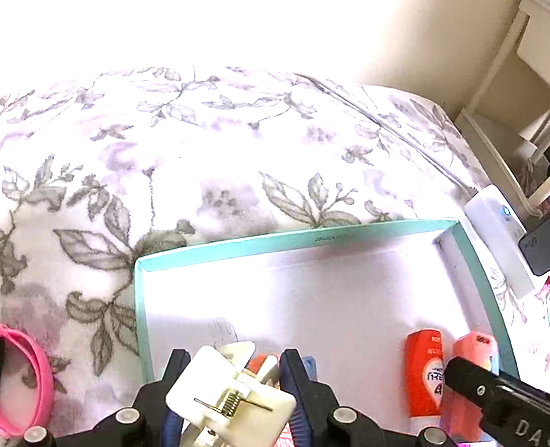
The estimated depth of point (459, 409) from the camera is 12.7 cm.
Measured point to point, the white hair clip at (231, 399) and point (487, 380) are 13.4 cm apart.
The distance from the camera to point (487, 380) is 11.7 cm.
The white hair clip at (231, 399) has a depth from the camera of 7.9 cm.
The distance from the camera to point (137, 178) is 20.5 cm.
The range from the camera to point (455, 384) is 13.3 cm.
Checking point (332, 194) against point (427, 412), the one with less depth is point (427, 412).
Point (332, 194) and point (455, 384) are 15.8 cm apart.
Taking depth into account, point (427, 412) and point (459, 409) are 2.0 cm apart.
